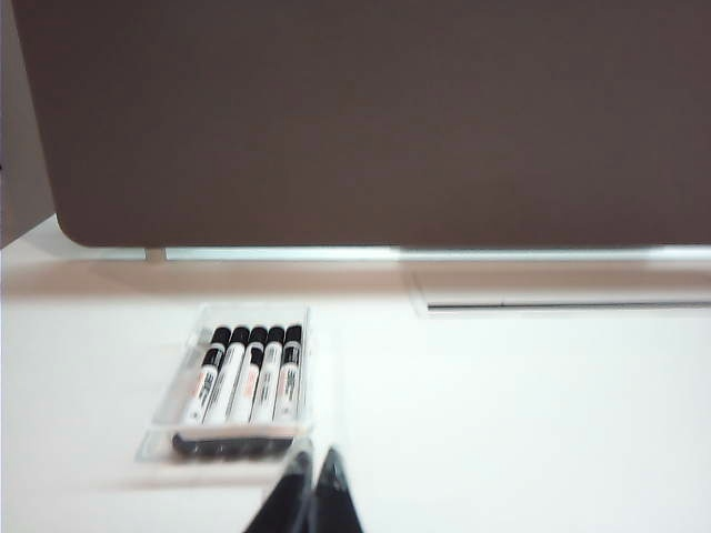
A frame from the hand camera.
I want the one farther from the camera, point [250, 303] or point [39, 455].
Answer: point [250, 303]
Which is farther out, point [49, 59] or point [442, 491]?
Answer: point [49, 59]
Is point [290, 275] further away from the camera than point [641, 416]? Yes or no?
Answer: yes
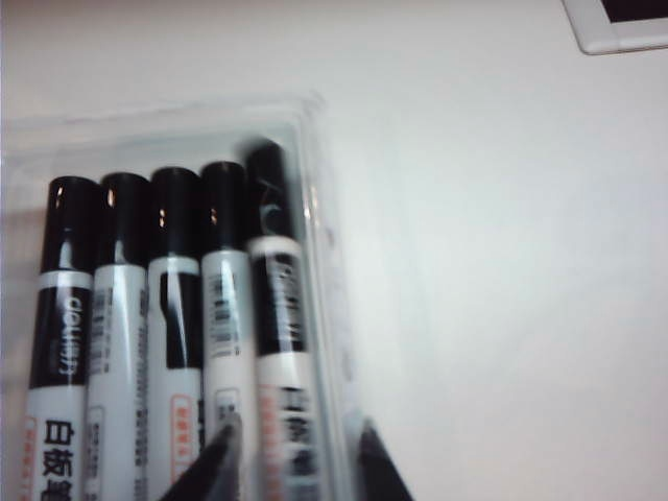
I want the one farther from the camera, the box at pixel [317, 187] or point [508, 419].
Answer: the box at pixel [317, 187]
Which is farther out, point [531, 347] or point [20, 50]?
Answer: point [20, 50]
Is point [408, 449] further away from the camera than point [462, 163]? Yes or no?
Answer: no
